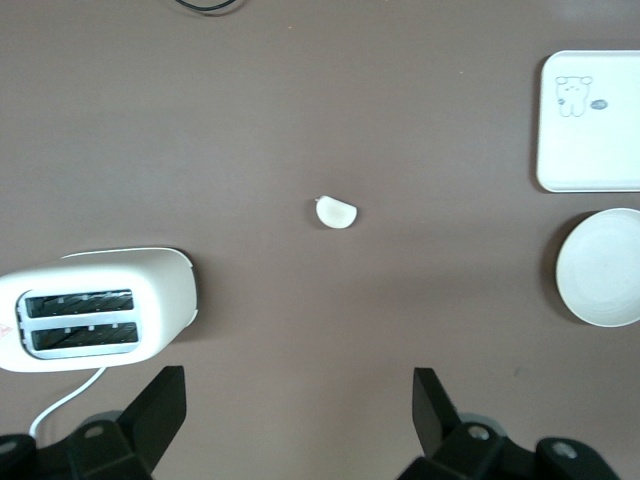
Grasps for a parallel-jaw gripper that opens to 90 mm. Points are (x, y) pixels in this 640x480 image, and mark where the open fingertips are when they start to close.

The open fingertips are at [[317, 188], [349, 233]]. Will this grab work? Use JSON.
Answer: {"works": true}

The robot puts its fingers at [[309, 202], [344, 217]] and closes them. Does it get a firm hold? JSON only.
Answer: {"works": false, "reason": "finger_hits_object"}

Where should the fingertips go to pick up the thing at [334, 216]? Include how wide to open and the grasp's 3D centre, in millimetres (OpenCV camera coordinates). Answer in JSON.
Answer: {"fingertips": [[327, 230], [341, 195]], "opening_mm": 61, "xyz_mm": [18, -49, 619]}

